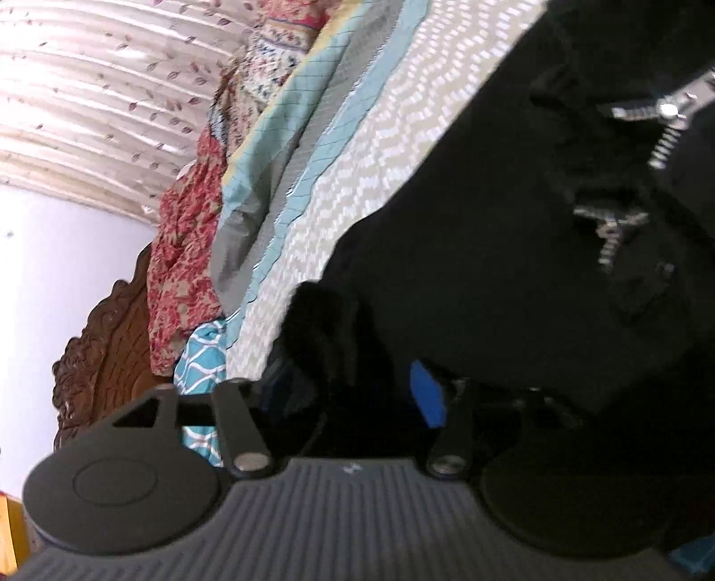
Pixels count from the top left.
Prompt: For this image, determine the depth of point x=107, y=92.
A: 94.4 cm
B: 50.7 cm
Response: A: 94.4 cm

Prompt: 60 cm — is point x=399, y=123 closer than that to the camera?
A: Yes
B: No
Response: A: Yes

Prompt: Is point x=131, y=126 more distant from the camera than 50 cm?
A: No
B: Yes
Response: B: Yes

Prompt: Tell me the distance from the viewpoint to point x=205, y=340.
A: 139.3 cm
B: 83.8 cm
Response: B: 83.8 cm

